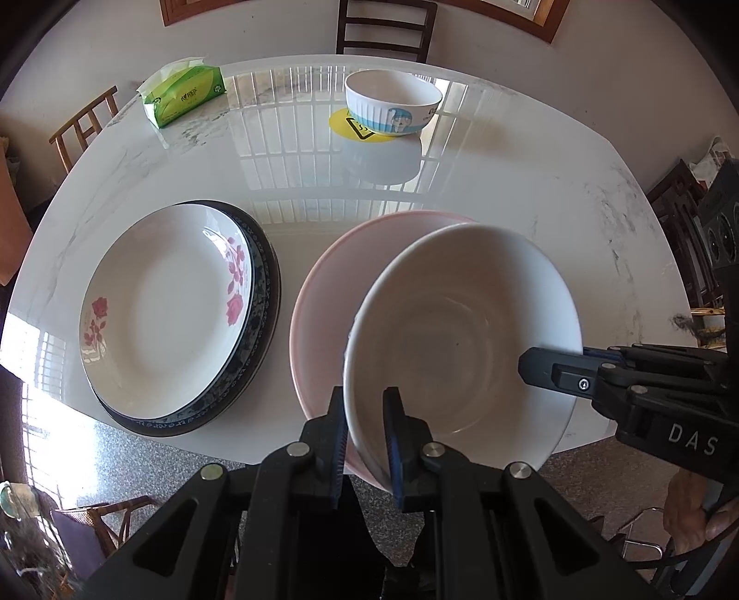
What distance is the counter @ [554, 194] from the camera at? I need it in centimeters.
29.1 cm

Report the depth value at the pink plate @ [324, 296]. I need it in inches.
5.2 in

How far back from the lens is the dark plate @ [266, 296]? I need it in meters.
0.175 m

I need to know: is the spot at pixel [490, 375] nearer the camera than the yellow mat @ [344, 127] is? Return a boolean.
true

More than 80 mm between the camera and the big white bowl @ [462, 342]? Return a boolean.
true

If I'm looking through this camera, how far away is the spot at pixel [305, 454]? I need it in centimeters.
7.4 cm

